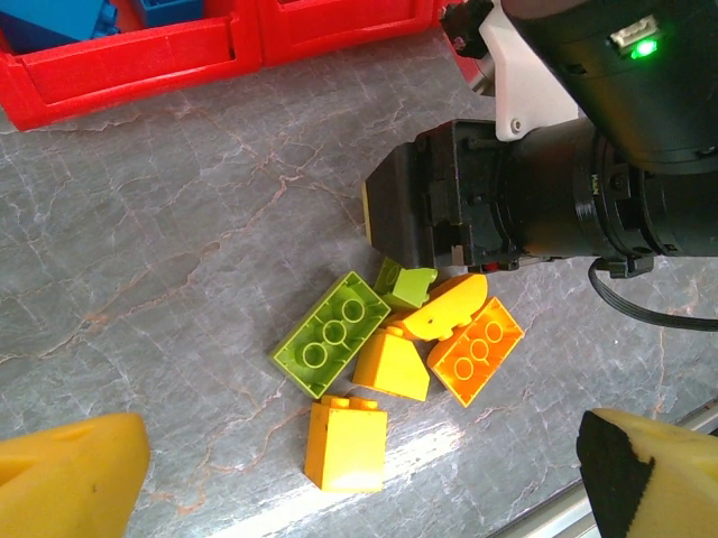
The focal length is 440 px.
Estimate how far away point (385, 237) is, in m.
0.22
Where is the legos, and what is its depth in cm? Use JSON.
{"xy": [332, 334], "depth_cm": 24.2}
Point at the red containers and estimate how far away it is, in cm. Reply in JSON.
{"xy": [135, 67], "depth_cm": 20.1}
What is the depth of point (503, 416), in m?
0.29
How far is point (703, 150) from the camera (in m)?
0.10
